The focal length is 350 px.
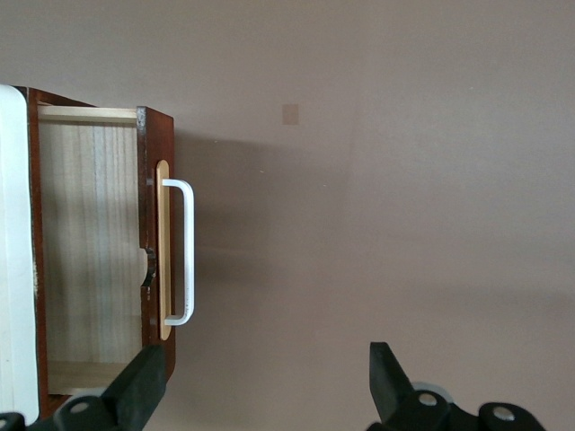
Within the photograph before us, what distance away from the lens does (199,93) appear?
0.513m

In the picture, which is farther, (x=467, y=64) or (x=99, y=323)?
(x=467, y=64)

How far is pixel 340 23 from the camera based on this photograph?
0.489 meters

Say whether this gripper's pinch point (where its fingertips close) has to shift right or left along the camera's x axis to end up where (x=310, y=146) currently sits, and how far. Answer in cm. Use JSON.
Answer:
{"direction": "right", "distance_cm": 4.2}

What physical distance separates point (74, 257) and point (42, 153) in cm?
12.8

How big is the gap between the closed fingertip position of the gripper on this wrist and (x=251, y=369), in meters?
0.474

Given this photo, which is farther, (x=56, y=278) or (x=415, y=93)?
(x=415, y=93)

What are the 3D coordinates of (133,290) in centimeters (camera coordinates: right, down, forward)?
(-19.8, 8.9, 44.0)

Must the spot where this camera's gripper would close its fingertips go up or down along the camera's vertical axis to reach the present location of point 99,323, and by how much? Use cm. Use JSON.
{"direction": "down", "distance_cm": 8.2}

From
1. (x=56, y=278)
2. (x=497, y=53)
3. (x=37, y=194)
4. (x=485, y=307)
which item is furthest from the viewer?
(x=485, y=307)

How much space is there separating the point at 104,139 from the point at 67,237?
132 millimetres

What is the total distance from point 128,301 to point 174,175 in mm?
197

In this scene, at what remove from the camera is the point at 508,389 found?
57.7 centimetres

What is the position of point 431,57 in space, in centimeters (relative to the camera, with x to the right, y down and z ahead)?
(20.1, -23.1, 49.2)

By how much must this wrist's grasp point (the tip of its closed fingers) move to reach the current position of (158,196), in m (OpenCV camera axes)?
(-0.132, -0.079, 0.218)

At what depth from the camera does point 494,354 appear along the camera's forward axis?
56.7 cm

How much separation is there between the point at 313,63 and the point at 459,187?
28.4cm

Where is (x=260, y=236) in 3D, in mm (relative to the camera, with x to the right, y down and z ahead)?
(-47, 25, 548)

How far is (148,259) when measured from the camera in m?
0.382

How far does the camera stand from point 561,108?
0.497 metres

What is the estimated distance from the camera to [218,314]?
57.4cm

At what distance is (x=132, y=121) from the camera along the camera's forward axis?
0.380 metres

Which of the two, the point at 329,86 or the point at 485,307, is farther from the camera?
the point at 485,307

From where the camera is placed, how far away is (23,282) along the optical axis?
0.337 m

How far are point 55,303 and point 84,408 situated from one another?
0.422 m

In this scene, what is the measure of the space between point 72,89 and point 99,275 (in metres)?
0.292

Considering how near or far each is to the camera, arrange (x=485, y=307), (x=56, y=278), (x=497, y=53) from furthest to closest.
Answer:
(x=485, y=307), (x=497, y=53), (x=56, y=278)
